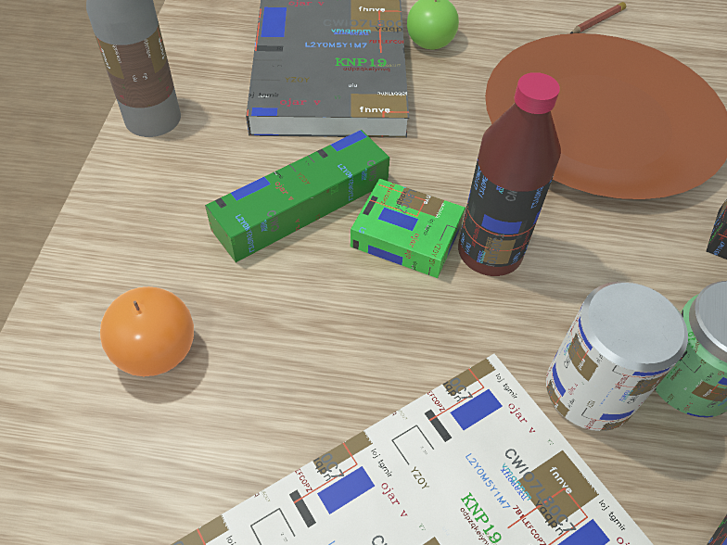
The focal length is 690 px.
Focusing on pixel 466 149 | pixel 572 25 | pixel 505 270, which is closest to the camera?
pixel 505 270

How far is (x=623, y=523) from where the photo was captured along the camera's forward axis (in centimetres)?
51.1

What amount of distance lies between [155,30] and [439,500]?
49.0cm

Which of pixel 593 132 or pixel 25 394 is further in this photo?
pixel 593 132

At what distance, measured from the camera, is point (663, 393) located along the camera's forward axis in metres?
0.560

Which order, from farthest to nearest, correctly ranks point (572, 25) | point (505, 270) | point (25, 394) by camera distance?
1. point (572, 25)
2. point (505, 270)
3. point (25, 394)

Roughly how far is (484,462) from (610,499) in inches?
3.80

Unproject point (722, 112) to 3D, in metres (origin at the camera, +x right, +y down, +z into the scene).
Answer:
(0.388, -0.173, 0.748)

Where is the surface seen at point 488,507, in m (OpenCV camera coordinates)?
(0.093, 0.175, 0.515)

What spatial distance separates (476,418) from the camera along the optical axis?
0.555 meters

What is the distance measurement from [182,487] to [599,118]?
57.0 cm

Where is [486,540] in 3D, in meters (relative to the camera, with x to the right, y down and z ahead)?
(0.089, 0.194, 0.501)

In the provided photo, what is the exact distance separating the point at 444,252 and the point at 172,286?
0.809ft

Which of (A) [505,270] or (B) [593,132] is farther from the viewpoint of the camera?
(B) [593,132]

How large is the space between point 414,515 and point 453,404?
0.316 feet

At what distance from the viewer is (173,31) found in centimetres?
83.5

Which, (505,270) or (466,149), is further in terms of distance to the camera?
(466,149)

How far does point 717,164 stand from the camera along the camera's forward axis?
0.702 metres

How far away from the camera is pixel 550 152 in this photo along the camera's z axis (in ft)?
1.723

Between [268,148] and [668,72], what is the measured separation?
1.522 feet

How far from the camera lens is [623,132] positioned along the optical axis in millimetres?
749

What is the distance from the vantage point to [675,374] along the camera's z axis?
537 millimetres

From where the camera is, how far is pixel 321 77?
2.462 ft
